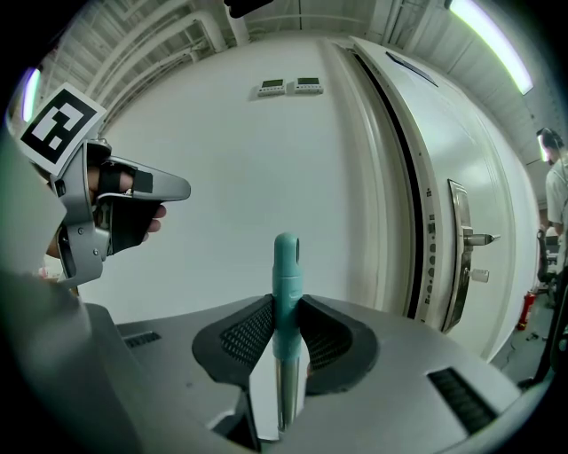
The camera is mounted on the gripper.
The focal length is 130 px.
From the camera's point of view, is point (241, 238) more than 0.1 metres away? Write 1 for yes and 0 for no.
1
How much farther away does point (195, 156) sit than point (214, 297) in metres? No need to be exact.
~0.05 metres
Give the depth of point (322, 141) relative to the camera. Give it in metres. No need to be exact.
~0.28 metres
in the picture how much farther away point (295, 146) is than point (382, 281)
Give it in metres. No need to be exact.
~0.07 metres
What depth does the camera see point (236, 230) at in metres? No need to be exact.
~0.28 metres
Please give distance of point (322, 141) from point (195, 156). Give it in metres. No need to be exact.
~0.35 metres
